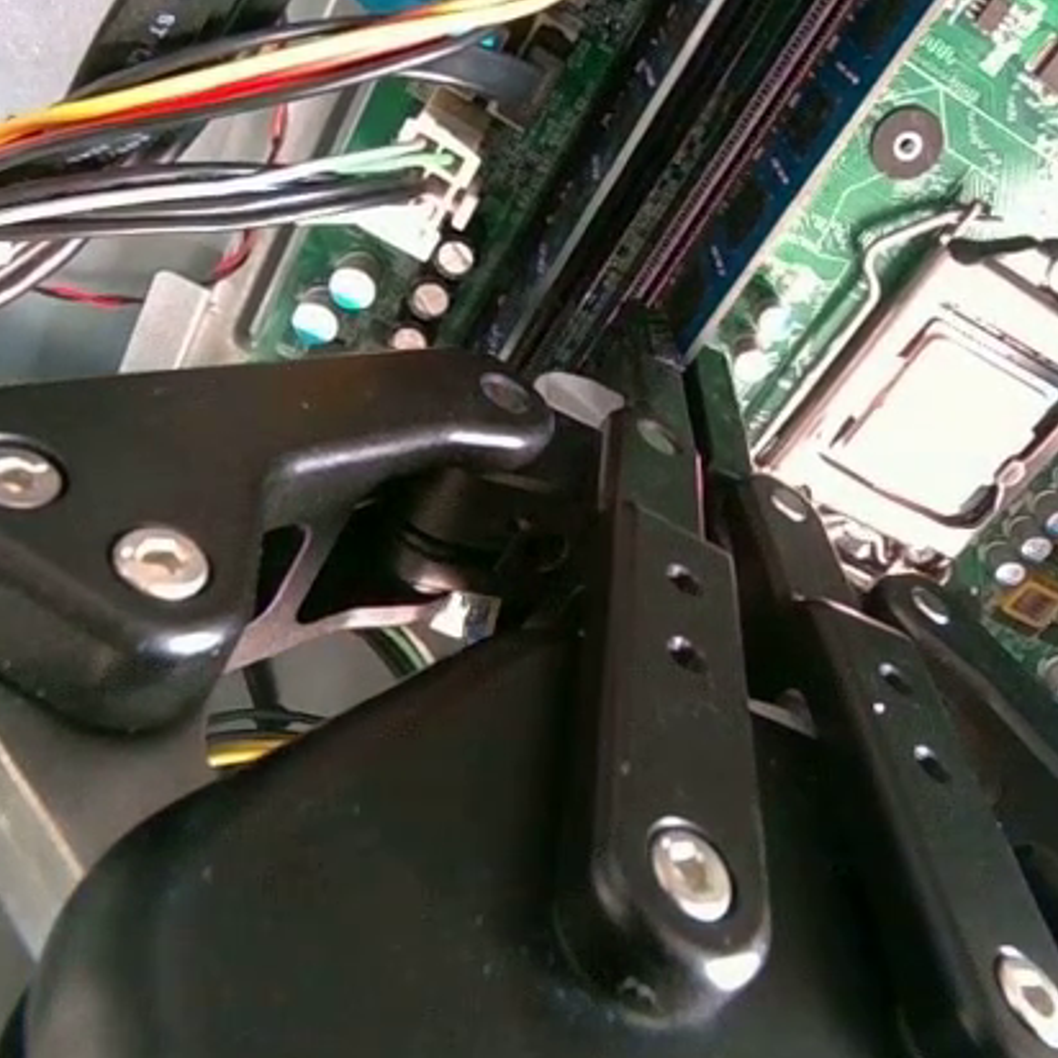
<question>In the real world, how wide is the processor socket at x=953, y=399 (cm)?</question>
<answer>5.5</answer>
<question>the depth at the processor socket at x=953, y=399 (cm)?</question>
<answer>18.7</answer>
